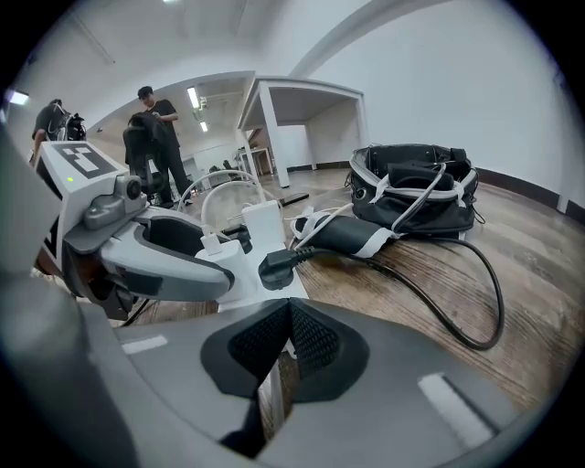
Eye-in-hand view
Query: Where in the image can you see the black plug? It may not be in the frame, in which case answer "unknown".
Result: <277, 268>
